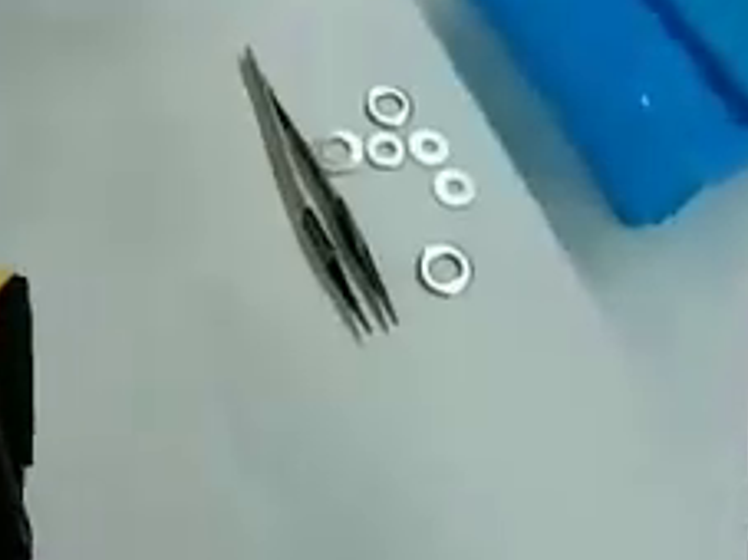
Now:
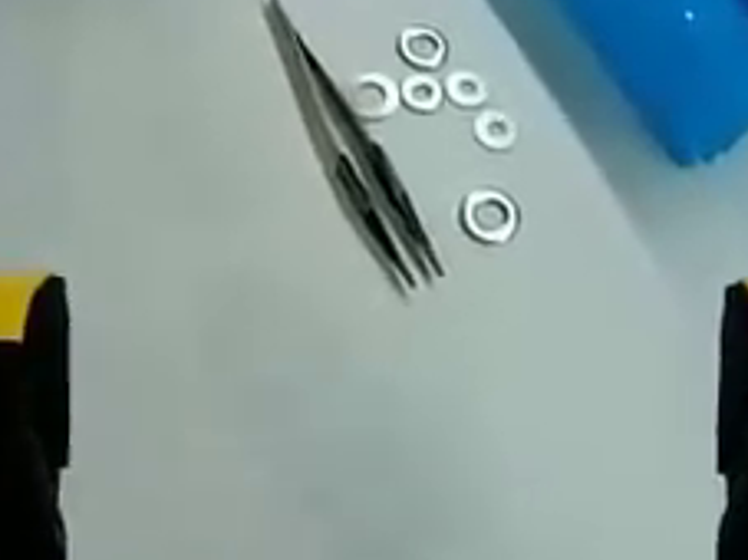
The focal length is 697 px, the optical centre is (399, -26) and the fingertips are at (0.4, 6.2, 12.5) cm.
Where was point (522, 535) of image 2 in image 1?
out of view
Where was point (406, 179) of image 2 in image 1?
[367, 232]
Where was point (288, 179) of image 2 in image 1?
[255, 225]
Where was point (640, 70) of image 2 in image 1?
[596, 134]
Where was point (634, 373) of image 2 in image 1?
[582, 420]
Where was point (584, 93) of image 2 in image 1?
[541, 155]
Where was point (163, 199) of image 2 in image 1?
[136, 239]
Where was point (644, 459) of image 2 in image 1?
[598, 499]
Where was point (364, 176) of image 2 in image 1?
[329, 229]
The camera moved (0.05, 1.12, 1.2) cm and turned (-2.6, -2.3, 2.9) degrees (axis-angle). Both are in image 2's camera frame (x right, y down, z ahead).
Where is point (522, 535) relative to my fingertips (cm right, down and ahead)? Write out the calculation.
In image 1: out of view, so can't triangulate
Estimated depth ≈ 14.1 cm
Right of the camera ≈ 3.3 cm
Down from the camera ≈ 15.2 cm
From the fingertips = (right, down, depth) - fingertips = (3.3, 15.2, 14.1) - (0.4, 6.2, 12.5) = (2.9, 9.0, 1.6) cm
Would the fingertips close on that exact spot? no
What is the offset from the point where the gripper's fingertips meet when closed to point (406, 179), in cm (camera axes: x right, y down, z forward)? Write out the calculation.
In image 1: (367, 232)
Lens distortion: too large to triangulate
Estimated depth ≈ 21.9 cm
Right of the camera ≈ 0.2 cm
Down from the camera ≈ 6.6 cm
From the fingertips = (right, down, depth) - fingertips = (0.2, 6.6, 21.9) - (0.4, 6.2, 12.5) = (-0.2, 0.4, 9.4) cm
Would the fingertips close on that exact spot? no
